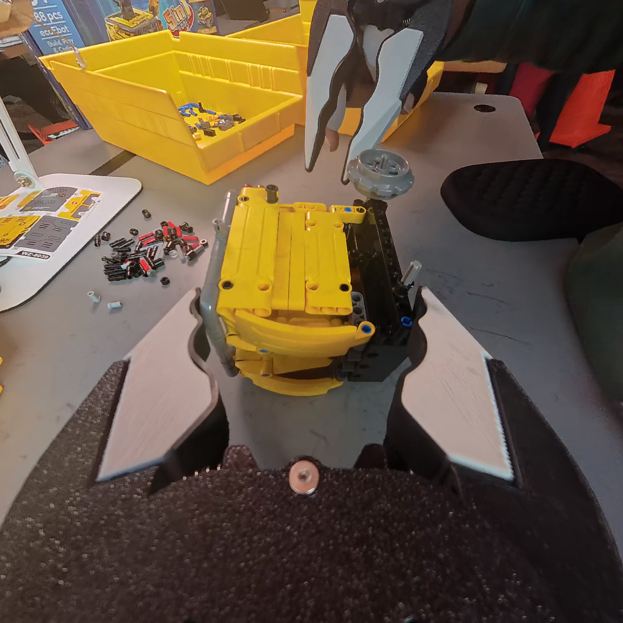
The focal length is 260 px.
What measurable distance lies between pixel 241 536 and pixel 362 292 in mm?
118

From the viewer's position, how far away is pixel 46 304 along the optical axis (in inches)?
9.31

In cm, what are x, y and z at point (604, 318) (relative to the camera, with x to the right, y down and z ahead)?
(21.0, 0.5, 18.8)

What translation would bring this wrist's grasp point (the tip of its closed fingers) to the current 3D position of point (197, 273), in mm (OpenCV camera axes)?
(-111, -23, 102)

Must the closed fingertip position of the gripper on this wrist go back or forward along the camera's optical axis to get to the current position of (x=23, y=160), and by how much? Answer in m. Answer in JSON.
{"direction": "forward", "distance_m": 0.156}

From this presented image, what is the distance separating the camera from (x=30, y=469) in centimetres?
16.1

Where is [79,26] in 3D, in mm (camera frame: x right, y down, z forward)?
(-350, -431, 395)

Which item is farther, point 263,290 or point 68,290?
point 68,290

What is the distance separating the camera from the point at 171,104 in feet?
0.865

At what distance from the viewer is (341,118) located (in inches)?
9.65

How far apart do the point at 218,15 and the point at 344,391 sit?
1116mm

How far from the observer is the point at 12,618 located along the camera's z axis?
0.128ft

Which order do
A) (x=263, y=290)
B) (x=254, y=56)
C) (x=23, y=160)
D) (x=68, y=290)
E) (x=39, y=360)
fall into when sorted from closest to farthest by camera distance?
(x=263, y=290) → (x=39, y=360) → (x=68, y=290) → (x=23, y=160) → (x=254, y=56)

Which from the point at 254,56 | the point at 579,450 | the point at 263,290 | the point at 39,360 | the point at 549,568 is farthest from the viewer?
the point at 254,56

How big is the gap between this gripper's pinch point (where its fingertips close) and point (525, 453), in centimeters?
11.5

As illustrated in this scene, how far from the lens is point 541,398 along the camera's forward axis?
0.575 ft

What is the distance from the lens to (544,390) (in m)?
0.178

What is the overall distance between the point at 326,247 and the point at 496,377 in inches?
3.82

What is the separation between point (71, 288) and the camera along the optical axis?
0.809 ft

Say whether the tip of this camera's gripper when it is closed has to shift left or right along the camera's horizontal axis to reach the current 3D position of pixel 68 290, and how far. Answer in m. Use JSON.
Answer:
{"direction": "left", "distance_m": 0.228}

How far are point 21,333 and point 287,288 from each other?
25.1cm

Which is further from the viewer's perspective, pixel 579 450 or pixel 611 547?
pixel 579 450

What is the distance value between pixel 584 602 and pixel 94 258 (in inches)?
14.40

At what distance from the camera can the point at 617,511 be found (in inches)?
5.50

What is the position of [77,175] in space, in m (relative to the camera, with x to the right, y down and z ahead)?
(-0.327, -0.190, 0.366)

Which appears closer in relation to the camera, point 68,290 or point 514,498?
point 514,498

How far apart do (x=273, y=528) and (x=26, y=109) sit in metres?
2.974
